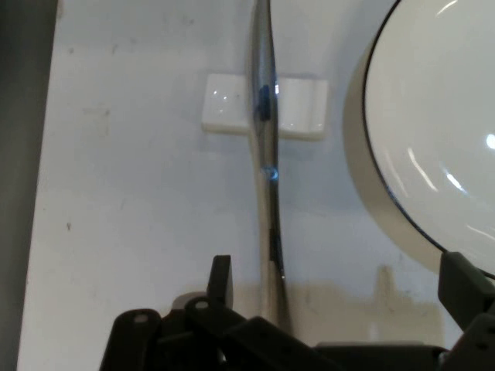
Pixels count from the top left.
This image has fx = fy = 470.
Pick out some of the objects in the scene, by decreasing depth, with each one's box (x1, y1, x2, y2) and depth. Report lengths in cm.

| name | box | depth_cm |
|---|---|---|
| silver metal knife | [251, 0, 290, 332] | 27.2 |
| white plate | [364, 0, 495, 274] | 25.7 |

